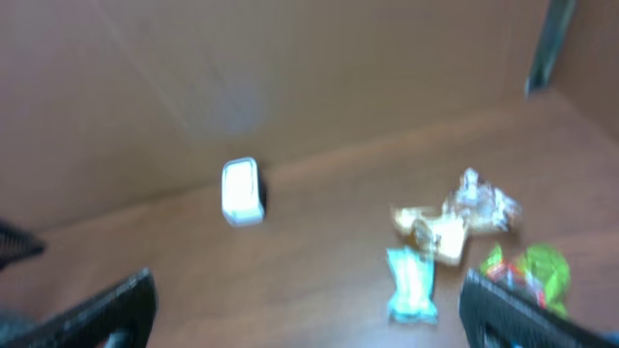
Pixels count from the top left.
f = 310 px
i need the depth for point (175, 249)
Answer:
77.5 cm
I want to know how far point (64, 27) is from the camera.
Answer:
56.1 cm
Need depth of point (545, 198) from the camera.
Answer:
58.6 cm
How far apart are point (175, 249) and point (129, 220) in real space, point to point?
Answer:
22.9 cm
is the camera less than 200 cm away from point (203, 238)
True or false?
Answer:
true
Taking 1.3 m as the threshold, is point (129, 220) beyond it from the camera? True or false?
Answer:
false
